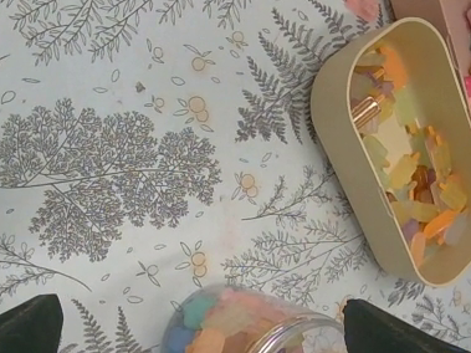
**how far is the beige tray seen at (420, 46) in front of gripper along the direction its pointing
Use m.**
0.244 meters.

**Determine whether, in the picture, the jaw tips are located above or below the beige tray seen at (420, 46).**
Below.

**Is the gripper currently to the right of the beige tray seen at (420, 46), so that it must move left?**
Nope.

